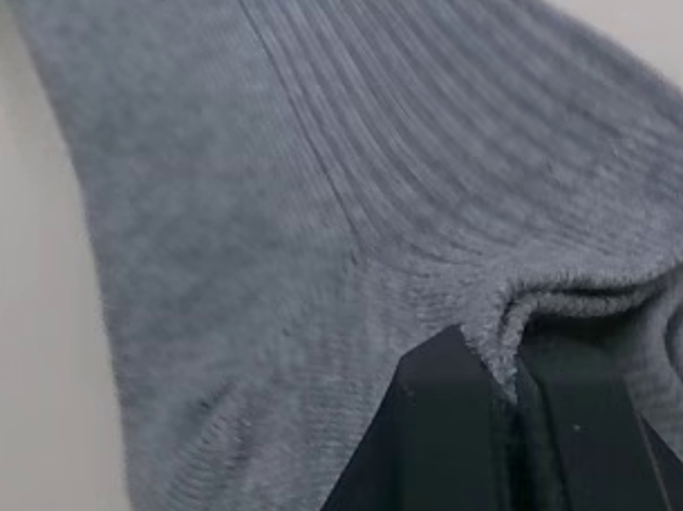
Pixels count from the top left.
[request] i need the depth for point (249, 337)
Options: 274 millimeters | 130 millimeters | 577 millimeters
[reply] 130 millimeters
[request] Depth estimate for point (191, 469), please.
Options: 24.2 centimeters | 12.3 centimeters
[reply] 12.3 centimeters
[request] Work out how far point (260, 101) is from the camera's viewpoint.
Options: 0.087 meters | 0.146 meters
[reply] 0.146 meters
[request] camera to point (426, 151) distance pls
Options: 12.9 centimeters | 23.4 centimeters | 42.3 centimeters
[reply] 12.9 centimeters
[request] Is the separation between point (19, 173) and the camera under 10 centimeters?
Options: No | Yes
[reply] No
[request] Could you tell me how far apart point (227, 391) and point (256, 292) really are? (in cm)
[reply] 1.5 centimeters
